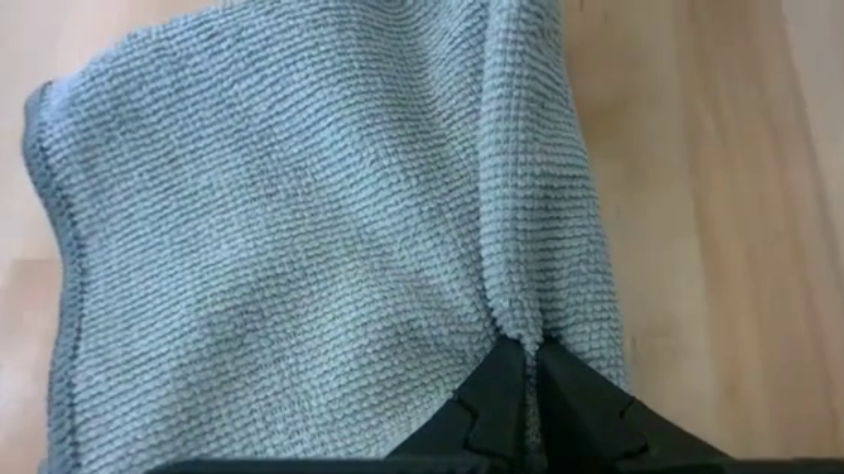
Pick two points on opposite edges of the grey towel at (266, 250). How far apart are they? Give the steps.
Real span ~ 12.8 cm
Edges: (63, 292), (591, 185)
Span in the image = sqrt((591 - 63)**2 + (292 - 185)**2) = 539 px
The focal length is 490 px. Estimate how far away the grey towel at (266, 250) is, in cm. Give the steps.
Distance = focal length * real span / span in the image = 490 * 12.8 / 539 = 11.6 cm
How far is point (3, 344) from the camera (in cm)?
11.4
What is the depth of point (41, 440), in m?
0.109
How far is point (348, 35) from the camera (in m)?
0.119
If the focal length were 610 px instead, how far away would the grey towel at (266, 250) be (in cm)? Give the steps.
Distance = focal length * real span / span in the image = 610 * 12.8 / 539 = 14.5 cm
